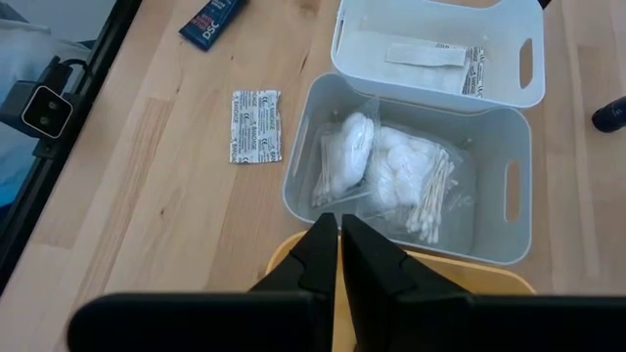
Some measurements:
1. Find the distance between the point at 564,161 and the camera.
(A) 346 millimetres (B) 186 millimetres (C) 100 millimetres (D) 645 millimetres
A
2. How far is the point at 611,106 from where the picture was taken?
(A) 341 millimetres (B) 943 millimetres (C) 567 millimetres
A
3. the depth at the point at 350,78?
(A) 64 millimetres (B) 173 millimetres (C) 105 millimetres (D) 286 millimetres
D
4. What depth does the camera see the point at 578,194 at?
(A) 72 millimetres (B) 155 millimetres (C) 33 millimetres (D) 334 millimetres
D
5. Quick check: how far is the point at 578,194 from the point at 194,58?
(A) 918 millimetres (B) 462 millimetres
B
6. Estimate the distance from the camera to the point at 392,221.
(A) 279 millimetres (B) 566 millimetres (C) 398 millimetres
A
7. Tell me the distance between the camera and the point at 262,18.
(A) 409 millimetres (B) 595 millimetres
A
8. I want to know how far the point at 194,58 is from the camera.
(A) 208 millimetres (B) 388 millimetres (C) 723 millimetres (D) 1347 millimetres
B
